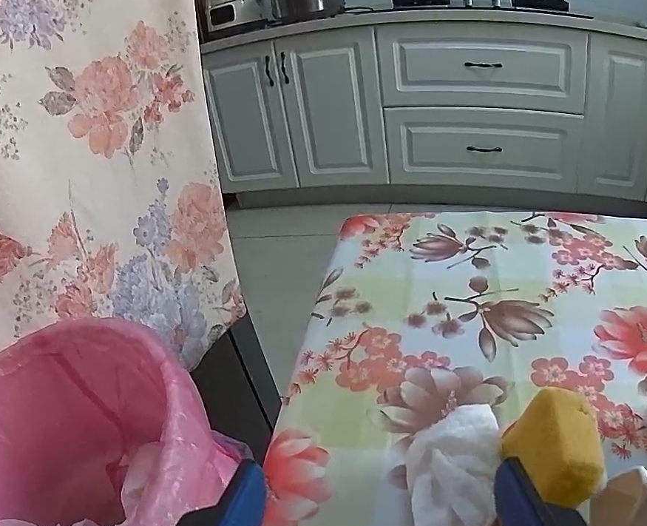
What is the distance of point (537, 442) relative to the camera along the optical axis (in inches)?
6.60

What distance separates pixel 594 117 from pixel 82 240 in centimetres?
162.4

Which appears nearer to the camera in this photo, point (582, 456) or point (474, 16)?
point (582, 456)

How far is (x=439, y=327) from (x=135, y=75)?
0.44 m

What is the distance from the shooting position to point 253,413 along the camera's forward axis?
807 millimetres

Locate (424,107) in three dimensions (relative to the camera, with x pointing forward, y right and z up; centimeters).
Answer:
(159.2, 35.2, 58.4)

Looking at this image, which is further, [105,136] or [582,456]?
[105,136]

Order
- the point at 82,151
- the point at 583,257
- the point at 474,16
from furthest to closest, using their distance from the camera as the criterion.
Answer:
the point at 474,16
the point at 82,151
the point at 583,257

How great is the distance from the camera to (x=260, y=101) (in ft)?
5.76

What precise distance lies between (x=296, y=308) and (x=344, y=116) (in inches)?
30.58

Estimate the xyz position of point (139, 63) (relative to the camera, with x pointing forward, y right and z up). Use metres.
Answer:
(0.474, -0.219, 0.242)

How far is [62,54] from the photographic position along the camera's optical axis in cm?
37.1

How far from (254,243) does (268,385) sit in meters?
1.02

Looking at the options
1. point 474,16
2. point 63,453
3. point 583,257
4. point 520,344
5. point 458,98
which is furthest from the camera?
point 458,98

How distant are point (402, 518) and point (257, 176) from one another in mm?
1856

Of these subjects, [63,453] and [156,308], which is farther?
[156,308]

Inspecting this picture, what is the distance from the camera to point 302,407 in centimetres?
28.2

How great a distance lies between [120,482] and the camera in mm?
347

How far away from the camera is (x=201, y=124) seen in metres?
0.60

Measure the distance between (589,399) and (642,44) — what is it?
5.163 ft

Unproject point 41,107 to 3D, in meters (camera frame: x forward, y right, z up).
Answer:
(0.354, -0.266, 0.159)

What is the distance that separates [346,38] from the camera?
1.53m

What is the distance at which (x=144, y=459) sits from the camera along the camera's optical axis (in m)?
0.31
